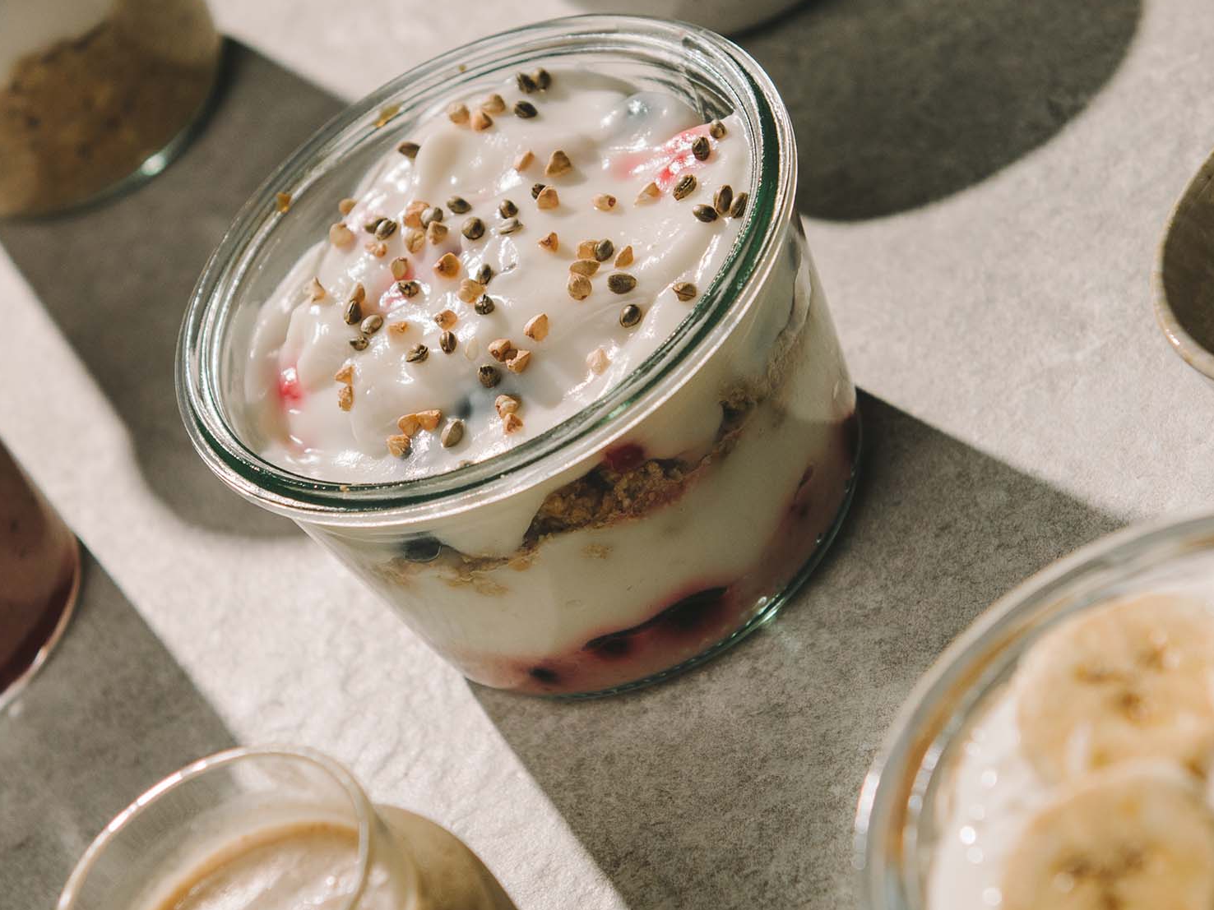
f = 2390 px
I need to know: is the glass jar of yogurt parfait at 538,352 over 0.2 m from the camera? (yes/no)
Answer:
yes
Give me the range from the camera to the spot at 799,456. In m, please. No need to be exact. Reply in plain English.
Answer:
Somewhere near 0.38 m.
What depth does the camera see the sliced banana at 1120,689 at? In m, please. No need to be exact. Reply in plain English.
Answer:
About 0.32 m from the camera.
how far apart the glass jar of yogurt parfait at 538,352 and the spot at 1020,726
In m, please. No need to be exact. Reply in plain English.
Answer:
0.10 m or so.
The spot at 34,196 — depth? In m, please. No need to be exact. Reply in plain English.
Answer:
0.56 m from the camera.
